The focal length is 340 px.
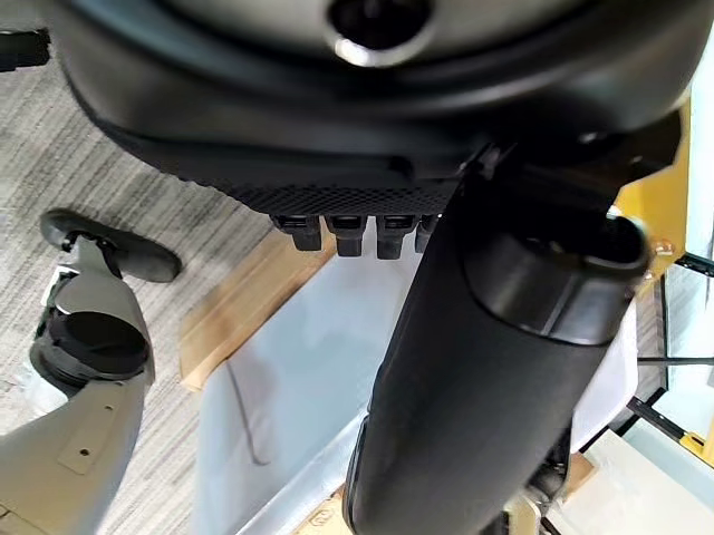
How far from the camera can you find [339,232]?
0.14 meters

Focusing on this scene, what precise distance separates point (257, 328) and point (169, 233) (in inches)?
9.35

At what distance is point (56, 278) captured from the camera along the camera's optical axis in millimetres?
412

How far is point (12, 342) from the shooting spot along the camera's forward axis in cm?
55.7

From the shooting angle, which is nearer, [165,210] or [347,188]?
[347,188]

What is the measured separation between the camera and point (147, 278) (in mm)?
574

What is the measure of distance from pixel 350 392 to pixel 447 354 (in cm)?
25.9

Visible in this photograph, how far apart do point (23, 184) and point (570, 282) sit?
2.276 ft

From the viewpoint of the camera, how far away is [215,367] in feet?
1.71

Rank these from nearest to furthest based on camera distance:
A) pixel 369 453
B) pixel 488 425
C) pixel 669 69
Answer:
pixel 669 69
pixel 488 425
pixel 369 453

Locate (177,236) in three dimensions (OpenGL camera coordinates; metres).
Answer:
(-0.335, 0.075, -0.582)

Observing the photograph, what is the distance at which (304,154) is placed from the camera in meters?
0.06

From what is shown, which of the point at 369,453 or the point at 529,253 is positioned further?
the point at 369,453

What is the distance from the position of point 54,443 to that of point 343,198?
291 mm

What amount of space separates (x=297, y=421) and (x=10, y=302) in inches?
21.63

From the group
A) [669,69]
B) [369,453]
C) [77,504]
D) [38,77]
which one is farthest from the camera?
[38,77]

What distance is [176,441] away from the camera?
2.477ft

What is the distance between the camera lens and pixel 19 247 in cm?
50.7

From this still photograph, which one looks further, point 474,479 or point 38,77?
point 38,77

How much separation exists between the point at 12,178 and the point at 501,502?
0.70 metres

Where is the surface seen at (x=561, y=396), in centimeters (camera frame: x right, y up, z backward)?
(3.7, -2.3, -6.6)

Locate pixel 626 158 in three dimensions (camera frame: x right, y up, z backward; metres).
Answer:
(0.040, 0.019, -0.053)

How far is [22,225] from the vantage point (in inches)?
19.57
